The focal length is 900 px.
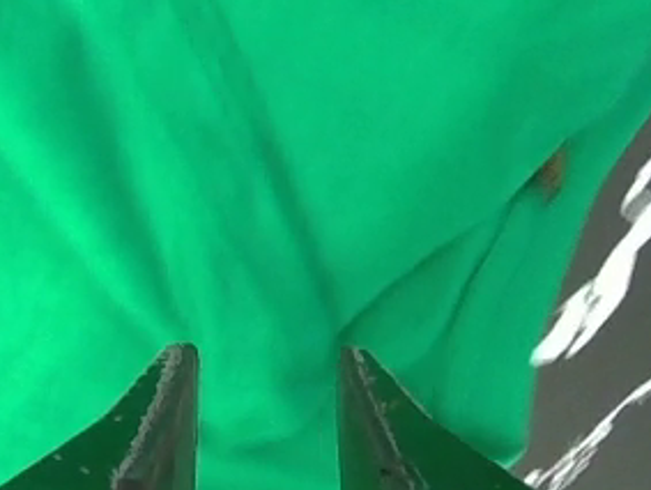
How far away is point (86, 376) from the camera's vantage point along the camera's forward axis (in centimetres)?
23.4

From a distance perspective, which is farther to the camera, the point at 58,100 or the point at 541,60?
the point at 541,60

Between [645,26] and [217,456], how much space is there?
161 mm

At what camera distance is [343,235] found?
238 mm

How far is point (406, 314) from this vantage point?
0.806 feet

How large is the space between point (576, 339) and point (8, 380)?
15.8 centimetres

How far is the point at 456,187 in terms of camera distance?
0.240 m

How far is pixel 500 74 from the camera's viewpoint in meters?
0.237

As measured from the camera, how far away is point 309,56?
0.745ft

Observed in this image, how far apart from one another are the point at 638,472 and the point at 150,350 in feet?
0.500

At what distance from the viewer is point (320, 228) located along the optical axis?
0.773ft

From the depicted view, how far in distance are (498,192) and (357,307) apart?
48 mm

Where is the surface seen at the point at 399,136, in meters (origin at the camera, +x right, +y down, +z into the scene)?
(0.019, -0.028, 0.235)

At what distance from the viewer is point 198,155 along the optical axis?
22.4 cm

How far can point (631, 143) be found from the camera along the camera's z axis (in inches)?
9.97

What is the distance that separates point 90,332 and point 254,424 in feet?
0.164

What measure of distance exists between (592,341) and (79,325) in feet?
0.475

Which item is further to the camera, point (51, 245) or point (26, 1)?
point (51, 245)

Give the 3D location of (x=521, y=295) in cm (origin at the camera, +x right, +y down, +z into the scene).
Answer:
(5.4, 1.4, 25.4)

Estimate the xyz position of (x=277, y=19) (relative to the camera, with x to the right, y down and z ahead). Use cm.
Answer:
(-1.2, -5.6, 22.3)

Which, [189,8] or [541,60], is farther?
[541,60]
